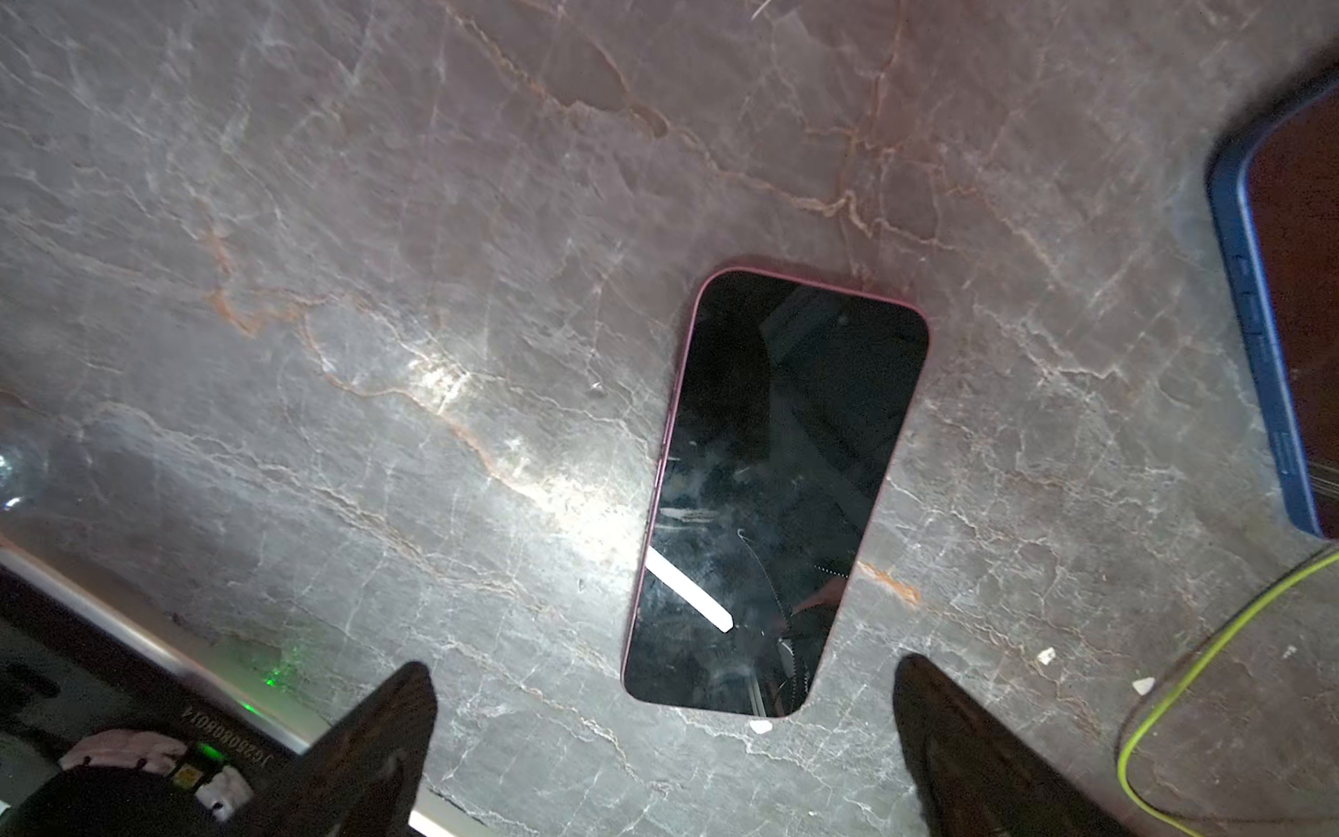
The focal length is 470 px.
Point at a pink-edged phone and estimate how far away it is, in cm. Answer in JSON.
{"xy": [802, 356], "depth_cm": 13.7}
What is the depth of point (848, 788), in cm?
20.0
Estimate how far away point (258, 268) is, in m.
0.132
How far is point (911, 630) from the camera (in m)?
0.179
